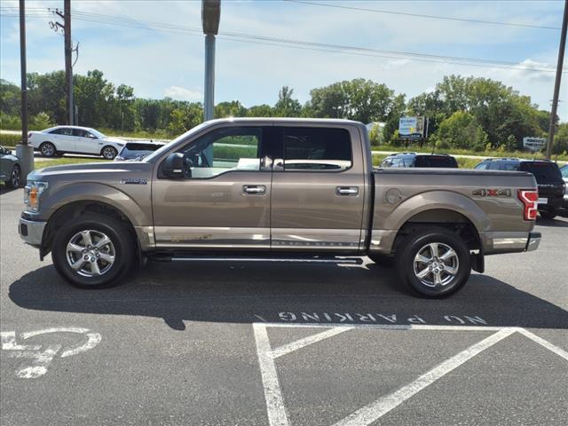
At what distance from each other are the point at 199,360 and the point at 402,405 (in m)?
1.55

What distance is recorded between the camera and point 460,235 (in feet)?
19.4

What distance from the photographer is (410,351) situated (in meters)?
4.11

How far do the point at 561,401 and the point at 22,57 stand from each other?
59.1 feet

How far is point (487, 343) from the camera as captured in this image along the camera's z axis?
4.32 meters

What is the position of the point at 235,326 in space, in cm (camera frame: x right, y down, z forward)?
(-45, 105, 457)

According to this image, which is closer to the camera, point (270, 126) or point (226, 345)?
point (226, 345)

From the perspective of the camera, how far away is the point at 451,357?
13.2 ft

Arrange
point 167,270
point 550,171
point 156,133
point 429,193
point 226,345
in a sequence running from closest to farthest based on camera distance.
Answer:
point 226,345
point 429,193
point 167,270
point 550,171
point 156,133

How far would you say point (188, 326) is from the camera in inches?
179

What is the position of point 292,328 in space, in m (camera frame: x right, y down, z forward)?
(0.08, 1.07, 4.55)

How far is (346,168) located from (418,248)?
1.20 m

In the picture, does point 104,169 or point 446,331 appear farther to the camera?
point 104,169

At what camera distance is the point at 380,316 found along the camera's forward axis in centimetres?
496

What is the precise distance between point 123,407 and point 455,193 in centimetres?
402

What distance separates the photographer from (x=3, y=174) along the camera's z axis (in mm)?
14523

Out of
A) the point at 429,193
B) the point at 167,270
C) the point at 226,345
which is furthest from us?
the point at 167,270

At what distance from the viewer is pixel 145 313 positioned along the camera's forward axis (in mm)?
4824

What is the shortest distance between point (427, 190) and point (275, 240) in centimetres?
176

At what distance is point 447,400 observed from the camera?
330 cm

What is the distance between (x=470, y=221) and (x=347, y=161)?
1.54 meters

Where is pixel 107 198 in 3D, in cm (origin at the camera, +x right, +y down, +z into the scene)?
(-192, -16, 537)

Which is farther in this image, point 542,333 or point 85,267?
point 85,267
